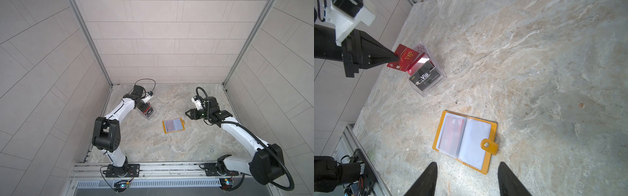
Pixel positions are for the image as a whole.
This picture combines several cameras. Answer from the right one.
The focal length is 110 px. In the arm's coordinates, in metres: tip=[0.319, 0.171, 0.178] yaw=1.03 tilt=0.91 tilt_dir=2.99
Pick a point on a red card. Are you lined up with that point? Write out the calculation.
Red card: pixel (404, 58)
Going straight down, the gripper lands at: (498, 156)
Offset right in the picture ≈ -0.211 m
Offset up in the picture ≈ 0.239 m
Picture right, in the arm's axes = (cos(yaw), sin(yaw)) = (cos(1.03), sin(1.03)) = (0.515, 0.857)
Picture up, in the arm's axes = (-sin(yaw), cos(yaw)) = (-0.857, 0.515)
Move = offset right · picture right + offset up · picture up = -0.211 · (0.515, 0.857) + 0.239 · (-0.857, 0.515) = (-0.313, -0.058) m
Goal = tip + move = (0.319, 0.171) + (-0.313, -0.058) = (0.006, 0.113) m
Distance to move = √((-0.313)² + (-0.058)²) = 0.318 m
Lined up (within 0.02 m)? 0.318 ≥ 0.02, so no
